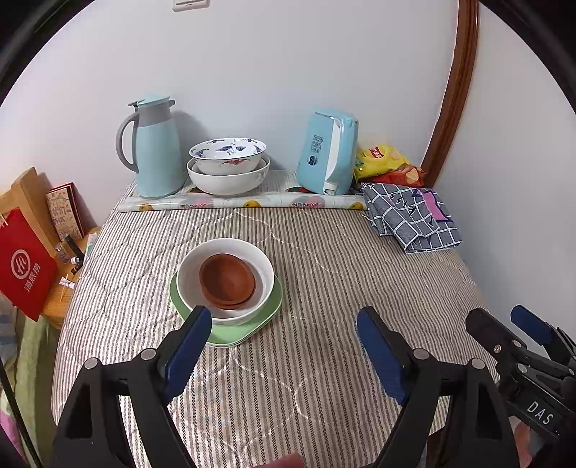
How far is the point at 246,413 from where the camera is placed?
0.705 ft

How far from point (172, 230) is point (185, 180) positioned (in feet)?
0.643

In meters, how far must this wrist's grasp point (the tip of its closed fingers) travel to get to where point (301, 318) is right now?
0.200

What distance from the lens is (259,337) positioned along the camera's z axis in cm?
28.7

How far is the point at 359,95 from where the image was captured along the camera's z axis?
0.485 m

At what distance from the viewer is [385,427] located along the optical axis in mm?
205

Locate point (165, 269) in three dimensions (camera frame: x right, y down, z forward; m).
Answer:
(-0.208, 0.033, 0.344)

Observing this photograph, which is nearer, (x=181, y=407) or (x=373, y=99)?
(x=181, y=407)

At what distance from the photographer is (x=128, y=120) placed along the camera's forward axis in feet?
1.045

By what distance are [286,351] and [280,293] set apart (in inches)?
3.23

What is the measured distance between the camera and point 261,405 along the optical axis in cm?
22.5

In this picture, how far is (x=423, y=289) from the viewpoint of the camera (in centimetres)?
37.7

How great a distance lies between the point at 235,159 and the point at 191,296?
284 mm

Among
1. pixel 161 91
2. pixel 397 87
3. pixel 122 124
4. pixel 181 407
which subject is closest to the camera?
pixel 181 407

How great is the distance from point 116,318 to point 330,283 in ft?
1.192

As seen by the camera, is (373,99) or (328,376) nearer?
(328,376)

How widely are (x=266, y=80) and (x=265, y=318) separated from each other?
54.1cm

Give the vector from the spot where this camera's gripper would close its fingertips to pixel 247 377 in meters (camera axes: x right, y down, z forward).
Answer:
(-0.048, 0.128, 0.117)

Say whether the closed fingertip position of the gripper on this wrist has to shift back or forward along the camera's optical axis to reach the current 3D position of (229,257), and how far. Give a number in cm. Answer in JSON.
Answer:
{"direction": "forward", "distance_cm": 15.9}

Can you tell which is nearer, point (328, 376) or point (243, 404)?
point (243, 404)

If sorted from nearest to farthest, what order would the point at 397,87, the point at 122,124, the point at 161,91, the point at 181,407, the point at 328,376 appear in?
the point at 181,407 → the point at 328,376 → the point at 122,124 → the point at 161,91 → the point at 397,87

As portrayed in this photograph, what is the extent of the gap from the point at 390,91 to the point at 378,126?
128 millimetres

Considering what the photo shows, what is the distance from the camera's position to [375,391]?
245 millimetres

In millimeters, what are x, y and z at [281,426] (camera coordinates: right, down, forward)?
(-4, 215, 208)

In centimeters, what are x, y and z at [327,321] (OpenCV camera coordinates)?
(6.5, 10.7, 31.8)

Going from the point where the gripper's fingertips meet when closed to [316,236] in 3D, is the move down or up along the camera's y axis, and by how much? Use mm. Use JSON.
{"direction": "up", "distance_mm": 63}

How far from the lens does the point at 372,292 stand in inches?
14.29
